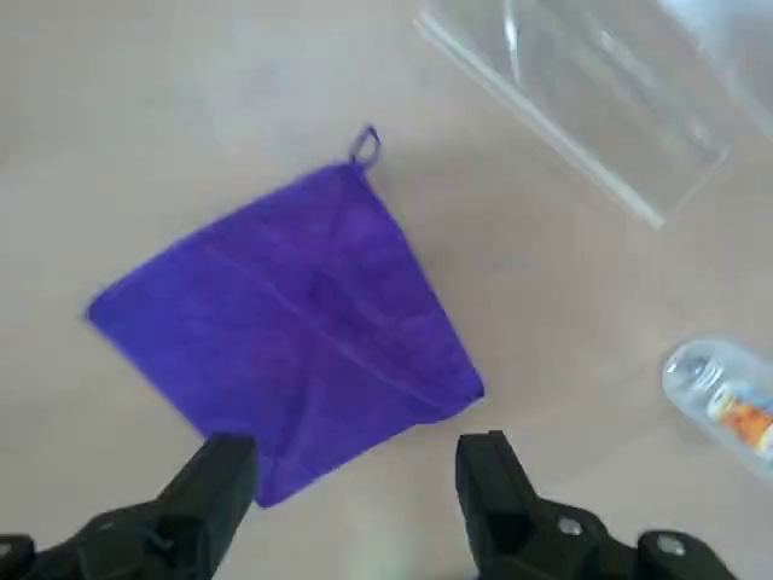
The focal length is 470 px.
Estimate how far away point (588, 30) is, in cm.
38.2
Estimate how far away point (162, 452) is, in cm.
47.3
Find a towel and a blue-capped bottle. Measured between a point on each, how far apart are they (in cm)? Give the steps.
Towel: pixel (291, 326), depth ≈ 44.1 cm
Blue-capped bottle: pixel (718, 406), depth ≈ 43.8 cm
Offset in the image plane ≈ 41.0 cm
Depth offset = 44.1 − 43.8 = 0.3 cm
Total distance = √(offset in the image plane² + depth offset²) = √(41.0² + 0.3²) = 41.0 cm
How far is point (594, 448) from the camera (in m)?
0.540
